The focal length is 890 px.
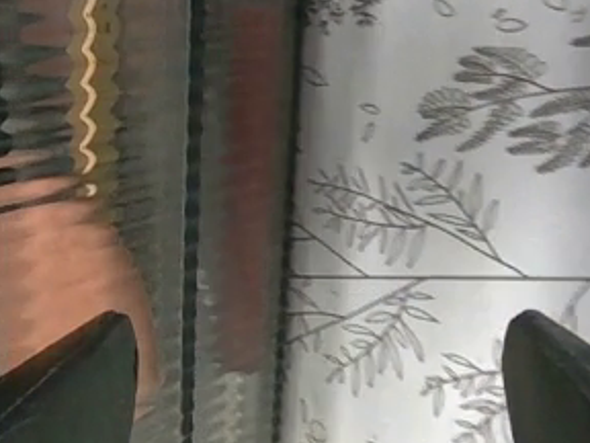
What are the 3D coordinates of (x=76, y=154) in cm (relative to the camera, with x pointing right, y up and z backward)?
(-3.9, 1.2, -16.1)

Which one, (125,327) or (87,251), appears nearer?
(125,327)

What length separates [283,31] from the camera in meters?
0.204

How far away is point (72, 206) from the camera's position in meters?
0.163

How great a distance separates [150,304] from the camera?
0.188 m

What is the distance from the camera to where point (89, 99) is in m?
0.161

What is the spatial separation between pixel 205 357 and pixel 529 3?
10.8 cm

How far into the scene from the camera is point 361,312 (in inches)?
8.56

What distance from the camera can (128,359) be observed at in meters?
0.142

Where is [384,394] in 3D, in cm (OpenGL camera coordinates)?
(2.2, -4.3, -21.9)

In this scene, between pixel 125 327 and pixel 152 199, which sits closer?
pixel 125 327

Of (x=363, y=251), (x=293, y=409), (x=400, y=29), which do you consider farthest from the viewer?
(x=293, y=409)

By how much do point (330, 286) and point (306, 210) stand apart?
0.065 feet

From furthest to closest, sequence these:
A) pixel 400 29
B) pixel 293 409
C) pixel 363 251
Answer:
1. pixel 293 409
2. pixel 363 251
3. pixel 400 29

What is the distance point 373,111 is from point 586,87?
52mm

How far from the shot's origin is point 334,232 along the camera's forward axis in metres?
0.217

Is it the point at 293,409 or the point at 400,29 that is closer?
the point at 400,29

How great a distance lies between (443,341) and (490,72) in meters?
0.062

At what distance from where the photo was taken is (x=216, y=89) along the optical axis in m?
0.189

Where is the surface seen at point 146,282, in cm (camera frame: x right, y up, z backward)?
(-3.1, -1.2, -18.4)

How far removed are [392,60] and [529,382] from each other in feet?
0.291

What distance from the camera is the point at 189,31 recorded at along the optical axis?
0.179 meters
